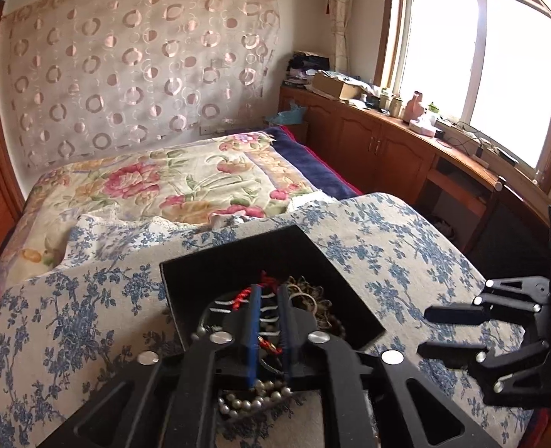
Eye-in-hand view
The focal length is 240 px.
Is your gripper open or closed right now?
The gripper looks open, with its dark fingers spread apart.

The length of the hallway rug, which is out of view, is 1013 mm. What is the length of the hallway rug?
The hallway rug is 1013 mm long.

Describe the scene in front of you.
A black open box holding beaded jewellery and some red pieces sits on a white cloth with a blue floral pattern. Behind it is a bedding-covered surface with large pink flowers, next to a patterned curtain. A wooden cabinet with assorted items on top runs along the right, beneath a bright window.

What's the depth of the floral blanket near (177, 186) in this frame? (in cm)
87.6 cm

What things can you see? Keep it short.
Black box, jewellery, floral fabrics, wooden cabinet, curtain, window, gripper parts.

